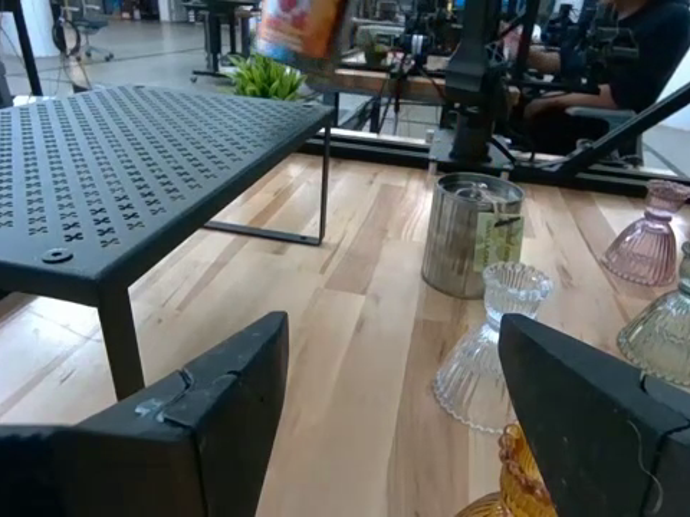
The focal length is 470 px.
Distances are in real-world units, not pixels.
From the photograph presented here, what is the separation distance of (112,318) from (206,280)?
24.8 centimetres

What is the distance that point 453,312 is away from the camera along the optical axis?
402mm

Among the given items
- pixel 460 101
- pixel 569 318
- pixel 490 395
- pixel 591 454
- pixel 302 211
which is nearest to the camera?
pixel 591 454

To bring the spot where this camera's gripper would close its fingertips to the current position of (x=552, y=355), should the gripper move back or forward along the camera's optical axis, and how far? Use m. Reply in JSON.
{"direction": "back", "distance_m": 0.027}

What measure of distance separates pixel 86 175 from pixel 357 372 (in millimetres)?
208

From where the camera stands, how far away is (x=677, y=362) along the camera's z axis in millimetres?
336

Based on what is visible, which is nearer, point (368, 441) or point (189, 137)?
point (368, 441)

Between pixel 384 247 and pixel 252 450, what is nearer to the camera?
pixel 252 450

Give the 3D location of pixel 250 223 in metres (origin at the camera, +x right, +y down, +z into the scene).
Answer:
(-0.108, -0.040, 0.539)

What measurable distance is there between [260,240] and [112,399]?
0.242 m

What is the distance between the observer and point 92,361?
327 millimetres

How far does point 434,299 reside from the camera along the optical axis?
0.417m

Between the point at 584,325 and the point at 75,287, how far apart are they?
1.251 feet

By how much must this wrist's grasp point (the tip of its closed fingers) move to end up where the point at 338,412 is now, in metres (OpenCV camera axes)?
(-0.017, 0.078, 0.187)

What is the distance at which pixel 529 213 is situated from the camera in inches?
24.54

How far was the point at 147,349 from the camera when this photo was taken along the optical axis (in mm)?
341

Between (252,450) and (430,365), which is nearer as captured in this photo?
(252,450)

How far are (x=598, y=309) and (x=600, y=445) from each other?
0.398m

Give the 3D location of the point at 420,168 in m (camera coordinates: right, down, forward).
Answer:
(0.125, -0.148, 0.764)

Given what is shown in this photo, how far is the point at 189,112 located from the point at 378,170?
1.328 feet

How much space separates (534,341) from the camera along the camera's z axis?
0.089 metres

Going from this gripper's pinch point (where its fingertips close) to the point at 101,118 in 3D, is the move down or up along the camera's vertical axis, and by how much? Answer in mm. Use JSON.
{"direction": "up", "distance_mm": 126}

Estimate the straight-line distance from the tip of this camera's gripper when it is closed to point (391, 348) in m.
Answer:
0.251

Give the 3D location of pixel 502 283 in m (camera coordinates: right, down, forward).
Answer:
(0.093, 0.015, 0.272)

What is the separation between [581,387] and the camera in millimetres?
74

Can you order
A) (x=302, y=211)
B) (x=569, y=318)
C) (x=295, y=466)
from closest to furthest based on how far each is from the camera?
1. (x=295, y=466)
2. (x=569, y=318)
3. (x=302, y=211)

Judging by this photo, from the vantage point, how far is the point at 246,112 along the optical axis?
0.403 meters
